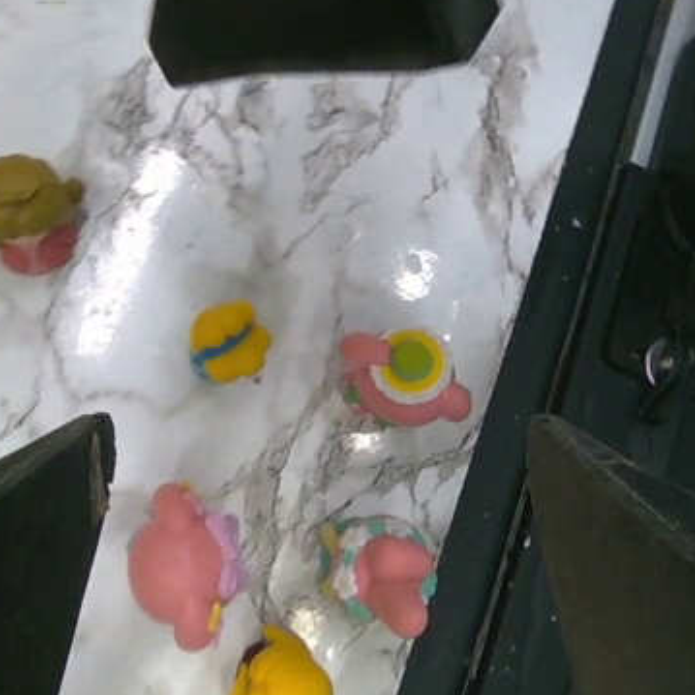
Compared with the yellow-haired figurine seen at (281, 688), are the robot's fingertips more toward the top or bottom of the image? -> The robot's fingertips are closer to the top edge than the yellow-haired figurine seen at (281, 688).
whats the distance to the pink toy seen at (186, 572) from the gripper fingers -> 0.141 m in a straight line.
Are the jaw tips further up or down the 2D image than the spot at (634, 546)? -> In the 2D image, the jaw tips appear further up.
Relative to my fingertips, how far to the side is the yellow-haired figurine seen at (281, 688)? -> 0.018 m to the left, more or less.
